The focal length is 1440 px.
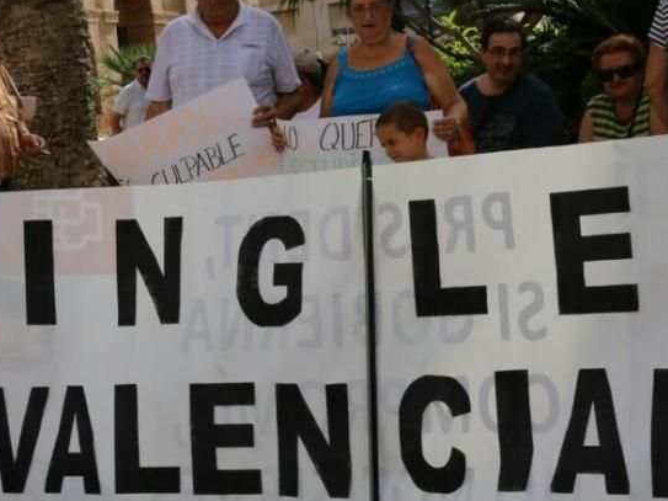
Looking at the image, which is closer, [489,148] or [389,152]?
[389,152]

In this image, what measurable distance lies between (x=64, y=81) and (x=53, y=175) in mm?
585

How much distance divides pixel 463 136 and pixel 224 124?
3.22 ft

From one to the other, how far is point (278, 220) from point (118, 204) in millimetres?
587

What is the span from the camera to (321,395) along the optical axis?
439 cm

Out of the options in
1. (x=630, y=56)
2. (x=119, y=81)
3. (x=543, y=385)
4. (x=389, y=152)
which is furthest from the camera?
(x=119, y=81)

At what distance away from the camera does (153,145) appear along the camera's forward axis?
588 cm

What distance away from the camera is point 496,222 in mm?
4195

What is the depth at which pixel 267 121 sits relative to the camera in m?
5.76

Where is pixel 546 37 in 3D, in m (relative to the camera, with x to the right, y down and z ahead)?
(1.52, -1.52, 10.32)

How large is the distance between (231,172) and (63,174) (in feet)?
9.01

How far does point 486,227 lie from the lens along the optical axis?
4202mm

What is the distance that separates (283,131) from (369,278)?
167 centimetres

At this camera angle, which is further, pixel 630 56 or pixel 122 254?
pixel 630 56

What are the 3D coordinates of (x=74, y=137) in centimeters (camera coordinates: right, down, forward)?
(-149, -65, 824)

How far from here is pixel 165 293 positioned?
4.59m

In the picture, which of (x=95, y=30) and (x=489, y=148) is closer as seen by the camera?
(x=489, y=148)

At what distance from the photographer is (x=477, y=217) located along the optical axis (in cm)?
421

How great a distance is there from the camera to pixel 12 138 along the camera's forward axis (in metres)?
6.49

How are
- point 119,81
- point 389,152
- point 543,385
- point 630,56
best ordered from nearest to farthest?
1. point 543,385
2. point 389,152
3. point 630,56
4. point 119,81

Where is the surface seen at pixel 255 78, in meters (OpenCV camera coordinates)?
(-0.34, -0.75, 6.23)

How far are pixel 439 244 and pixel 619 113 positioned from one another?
91.0 inches

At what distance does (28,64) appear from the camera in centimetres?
805
